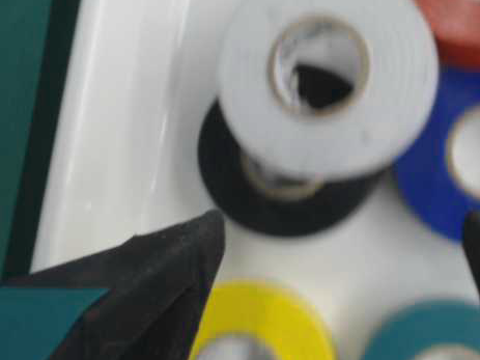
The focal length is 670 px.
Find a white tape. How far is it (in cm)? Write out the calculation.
Position in the image: (337, 10)
Edges: (219, 68), (438, 68)
Apparent size = 438 − 219 = 219 px
Actual size ≈ 7.5 cm
Depth = focal length × actual size ÷ apparent size = 670 × 7.5 ÷ 219 = 22.9 cm
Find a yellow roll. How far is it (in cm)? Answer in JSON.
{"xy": [259, 309], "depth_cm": 25.3}
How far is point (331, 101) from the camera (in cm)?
25.2
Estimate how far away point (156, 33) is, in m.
0.27
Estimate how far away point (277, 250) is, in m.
0.27
